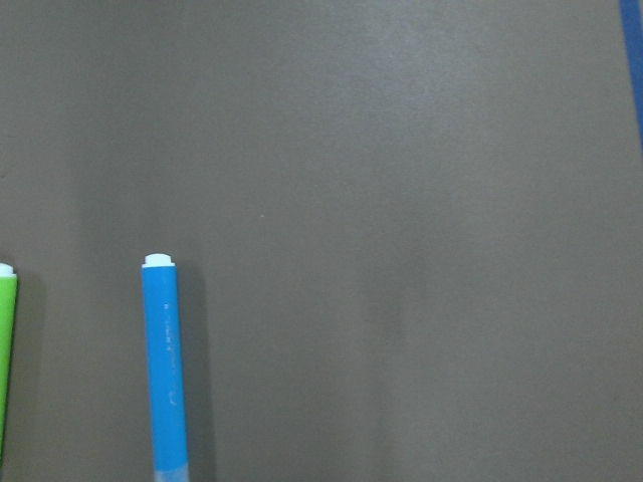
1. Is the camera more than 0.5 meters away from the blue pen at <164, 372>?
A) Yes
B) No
B
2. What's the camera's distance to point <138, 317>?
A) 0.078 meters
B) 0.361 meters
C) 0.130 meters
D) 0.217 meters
D
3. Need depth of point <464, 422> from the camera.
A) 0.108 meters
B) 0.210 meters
B
